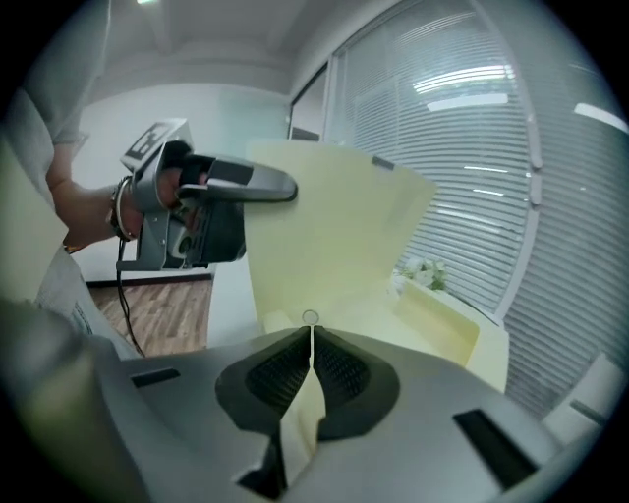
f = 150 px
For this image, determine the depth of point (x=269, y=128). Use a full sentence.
The z-distance from the camera to point (x=269, y=128) is 1391 mm.
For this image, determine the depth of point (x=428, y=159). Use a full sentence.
The z-distance from the camera to point (x=428, y=159) is 401 mm.
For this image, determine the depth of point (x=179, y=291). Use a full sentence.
The z-distance from the camera to point (x=179, y=291) is 1311 mm.
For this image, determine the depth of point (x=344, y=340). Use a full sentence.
The z-distance from the camera to point (x=344, y=340) is 85 mm.
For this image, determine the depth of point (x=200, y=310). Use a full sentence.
The z-distance from the camera to point (x=200, y=310) is 1148 mm.
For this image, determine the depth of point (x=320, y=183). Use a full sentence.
The z-distance from the camera to point (x=320, y=183) is 142 mm.
